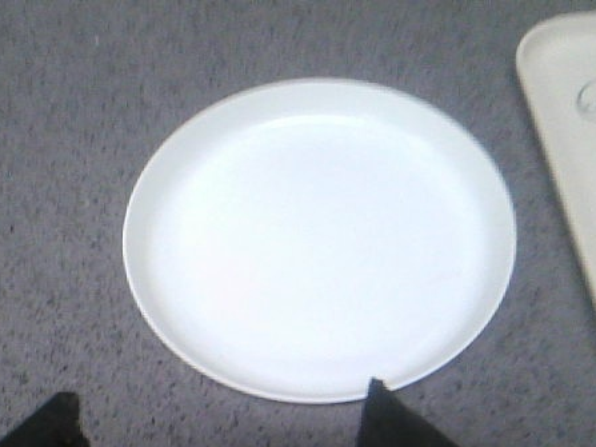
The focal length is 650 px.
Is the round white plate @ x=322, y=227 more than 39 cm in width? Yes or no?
No
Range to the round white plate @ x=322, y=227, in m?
0.332
